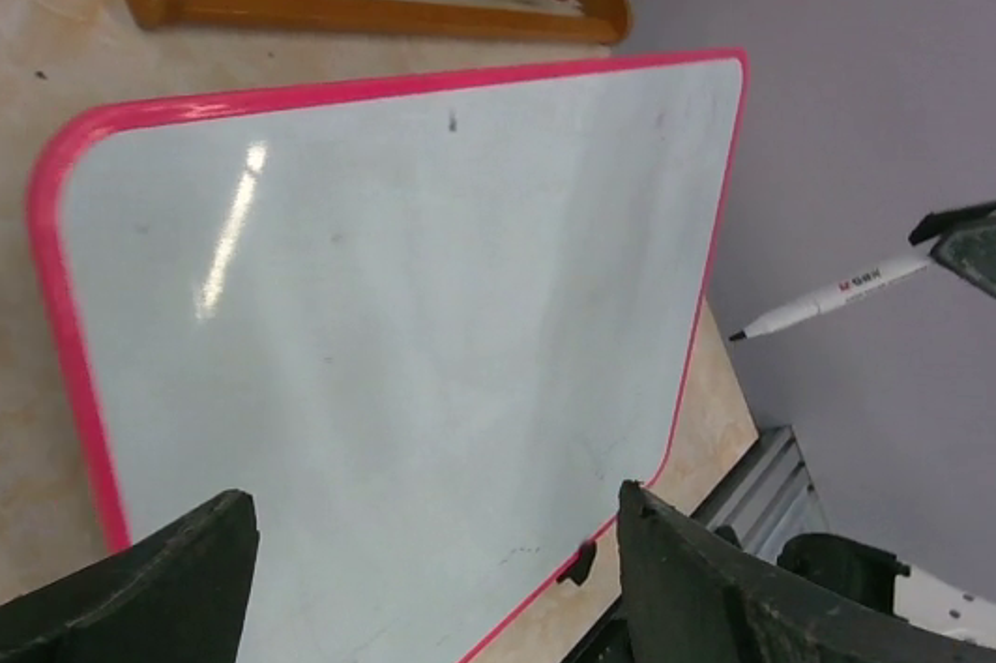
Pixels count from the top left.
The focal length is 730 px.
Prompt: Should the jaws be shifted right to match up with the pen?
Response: yep

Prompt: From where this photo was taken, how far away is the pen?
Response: 292 millimeters.

